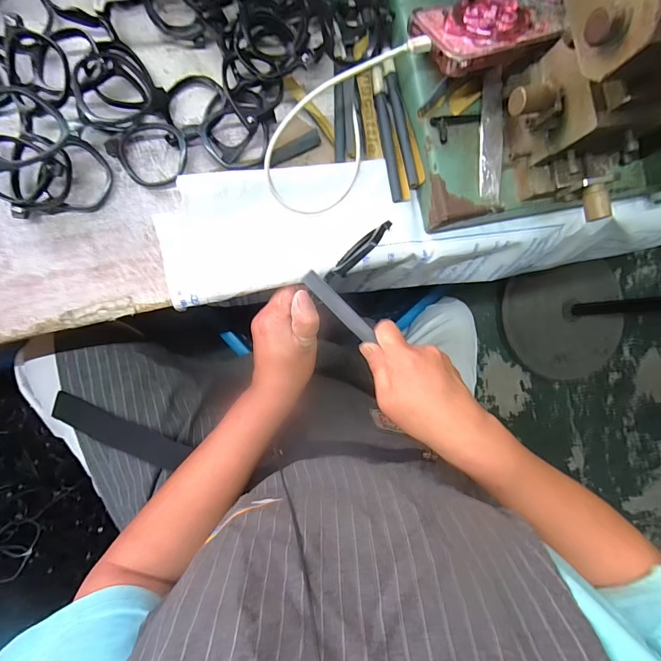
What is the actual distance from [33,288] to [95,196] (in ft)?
0.297

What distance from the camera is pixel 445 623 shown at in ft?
0.556

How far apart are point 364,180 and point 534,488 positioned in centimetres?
29.1

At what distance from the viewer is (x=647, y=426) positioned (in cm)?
130.1

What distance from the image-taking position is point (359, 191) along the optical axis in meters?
0.336

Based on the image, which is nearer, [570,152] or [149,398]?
[570,152]

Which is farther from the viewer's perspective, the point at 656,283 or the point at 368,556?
the point at 656,283

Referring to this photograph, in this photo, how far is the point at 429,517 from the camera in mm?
222

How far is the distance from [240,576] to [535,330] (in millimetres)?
1222

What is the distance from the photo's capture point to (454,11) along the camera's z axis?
0.957ft

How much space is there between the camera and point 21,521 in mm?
599

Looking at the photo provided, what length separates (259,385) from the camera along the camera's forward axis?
1.063 ft

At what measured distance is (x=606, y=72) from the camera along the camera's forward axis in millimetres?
206

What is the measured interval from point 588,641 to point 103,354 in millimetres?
486

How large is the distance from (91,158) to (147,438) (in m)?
0.279

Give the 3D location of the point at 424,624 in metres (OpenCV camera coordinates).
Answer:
(0.044, 0.138, 0.170)

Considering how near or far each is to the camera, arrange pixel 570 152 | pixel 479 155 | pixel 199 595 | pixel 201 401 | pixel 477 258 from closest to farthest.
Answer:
pixel 199 595 → pixel 570 152 → pixel 479 155 → pixel 477 258 → pixel 201 401

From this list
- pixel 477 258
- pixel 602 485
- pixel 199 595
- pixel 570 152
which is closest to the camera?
pixel 199 595

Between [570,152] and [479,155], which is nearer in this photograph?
[570,152]

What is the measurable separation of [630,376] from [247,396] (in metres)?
1.506

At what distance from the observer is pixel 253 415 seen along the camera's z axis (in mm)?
319

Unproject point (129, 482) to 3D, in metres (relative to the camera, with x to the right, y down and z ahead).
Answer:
(-0.218, 0.165, 0.393)

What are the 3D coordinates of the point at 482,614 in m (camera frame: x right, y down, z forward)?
(0.071, 0.132, 0.169)
